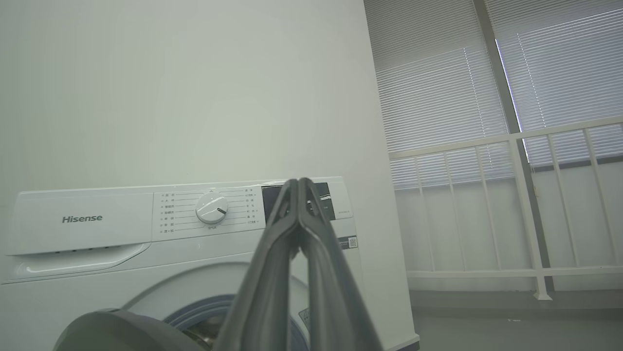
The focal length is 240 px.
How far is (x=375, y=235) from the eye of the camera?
1.222 metres

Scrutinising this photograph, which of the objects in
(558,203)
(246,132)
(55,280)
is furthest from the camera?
(558,203)

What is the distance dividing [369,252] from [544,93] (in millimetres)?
1455

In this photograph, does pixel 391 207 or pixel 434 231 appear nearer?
pixel 391 207

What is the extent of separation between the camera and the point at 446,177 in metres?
1.662

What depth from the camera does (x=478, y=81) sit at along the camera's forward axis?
1554 millimetres

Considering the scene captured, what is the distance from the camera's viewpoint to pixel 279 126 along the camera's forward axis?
1.064 meters

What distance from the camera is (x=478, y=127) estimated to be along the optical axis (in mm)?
1537

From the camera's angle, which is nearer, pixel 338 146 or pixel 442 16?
pixel 338 146

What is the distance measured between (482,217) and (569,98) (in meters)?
0.878

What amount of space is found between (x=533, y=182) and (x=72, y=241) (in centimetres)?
209.7

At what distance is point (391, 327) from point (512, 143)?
1.308 metres

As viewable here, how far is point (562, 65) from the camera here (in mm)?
1349

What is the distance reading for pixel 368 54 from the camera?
1380 mm

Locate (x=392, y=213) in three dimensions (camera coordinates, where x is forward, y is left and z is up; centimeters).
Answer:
(128.2, -44.7, -23.9)

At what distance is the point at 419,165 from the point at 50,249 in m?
1.840

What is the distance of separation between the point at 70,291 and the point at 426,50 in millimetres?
2086

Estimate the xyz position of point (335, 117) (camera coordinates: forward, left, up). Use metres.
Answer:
(1.201, -0.131, 0.258)

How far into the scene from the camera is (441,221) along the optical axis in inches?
66.92

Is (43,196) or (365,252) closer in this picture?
(43,196)

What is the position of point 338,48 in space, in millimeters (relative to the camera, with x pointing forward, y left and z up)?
(1288, -158, 657)

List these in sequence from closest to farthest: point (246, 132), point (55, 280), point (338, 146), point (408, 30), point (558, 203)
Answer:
point (55, 280), point (246, 132), point (338, 146), point (558, 203), point (408, 30)

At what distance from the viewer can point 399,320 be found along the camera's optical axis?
119.6 centimetres
